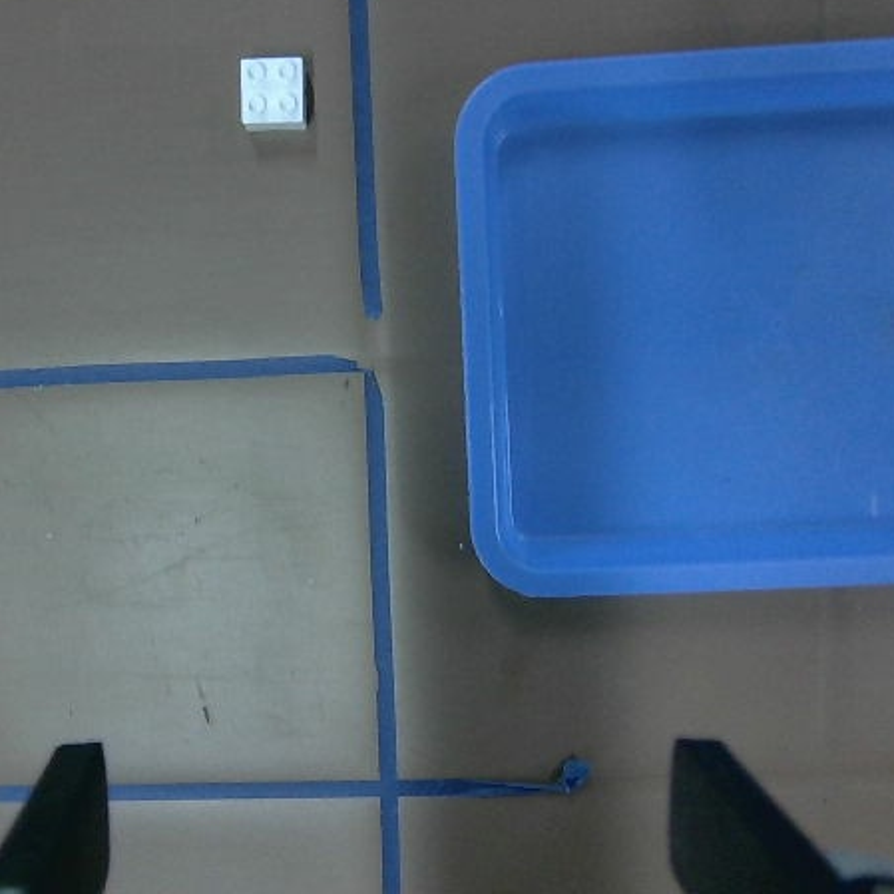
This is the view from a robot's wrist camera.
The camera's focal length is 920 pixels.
Fingertips to the white block located at (273, 98): how far? I need it in cm. Leave out the unit.
39.7

